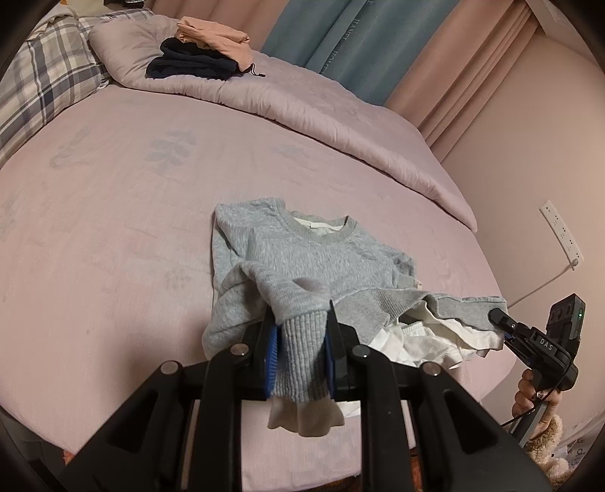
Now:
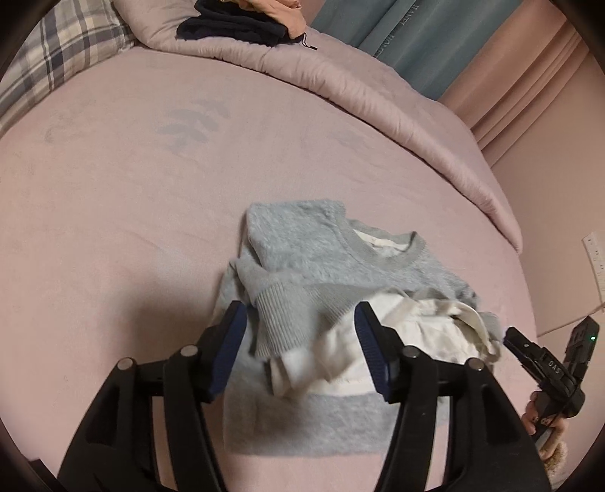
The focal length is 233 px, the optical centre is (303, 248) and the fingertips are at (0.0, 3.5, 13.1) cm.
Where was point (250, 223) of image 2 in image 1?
[218, 217]
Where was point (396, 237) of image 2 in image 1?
[331, 221]
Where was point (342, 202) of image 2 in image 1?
[282, 198]
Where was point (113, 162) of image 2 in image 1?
[114, 182]
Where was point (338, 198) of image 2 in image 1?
[279, 195]
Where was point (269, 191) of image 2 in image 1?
[229, 194]
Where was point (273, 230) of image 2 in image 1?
[233, 221]
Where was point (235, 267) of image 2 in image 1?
[211, 244]
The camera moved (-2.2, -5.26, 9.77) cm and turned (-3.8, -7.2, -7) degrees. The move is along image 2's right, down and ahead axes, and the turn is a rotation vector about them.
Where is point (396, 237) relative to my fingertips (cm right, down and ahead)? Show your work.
Match in image 1: (331, 221)
Lens distortion: too large to triangulate
Estimated depth: about 30.6 cm
Right of the camera: about 13.0 cm
Down from the camera: about -1.4 cm
Offset = (right, down, depth) - fingertips = (13.0, -1.4, 30.6) - (0.0, 3.5, 13.1) = (13.0, -4.9, 17.5) cm
Is that point where the fingertips would close? no
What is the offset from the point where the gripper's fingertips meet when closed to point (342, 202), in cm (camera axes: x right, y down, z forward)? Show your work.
Match in image 1: (282, 198)
Lens distortion: small
Without the rotation = (282, 198) rotated by (3.8, 7.2, 7) degrees = (318, 181)
Parallax in x = 318 - 342 = -24 px
Pixels from centre = 318 - 303 = 15 px
Depth = (focal length * move right - pixels from centre * move ahead) / parallax = (233 * (-2.2) - 15 * 9.77) / (-24) = (-512.6 - 146.55) / (-24) = -659.15 / (-24) = 27.5 cm
Right of the camera = (x - centre x) * depth / focal length = (342 - 303) * 27.5 / 233 = 4.6 cm
Down from the camera = (y - centre y) * depth / focal length = (202 - 248) * 27.5 / 233 = -5.4 cm
Offset = (right, down, depth) - fingertips = (4.6, -5.4, 27.5) - (0.0, 3.5, 13.1) = (4.6, -8.9, 14.4) cm
Is that point where the fingertips would close? no
